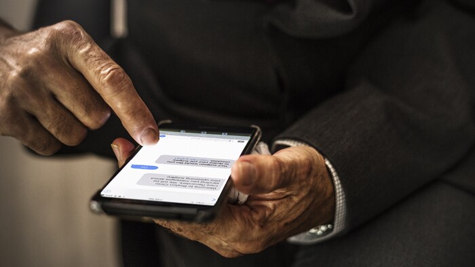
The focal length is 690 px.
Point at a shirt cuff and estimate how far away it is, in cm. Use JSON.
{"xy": [340, 205], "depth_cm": 54.9}
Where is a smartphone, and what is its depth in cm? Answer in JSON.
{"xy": [177, 173], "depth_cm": 49.3}
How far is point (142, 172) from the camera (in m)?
0.495
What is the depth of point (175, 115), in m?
0.645
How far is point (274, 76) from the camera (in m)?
0.623
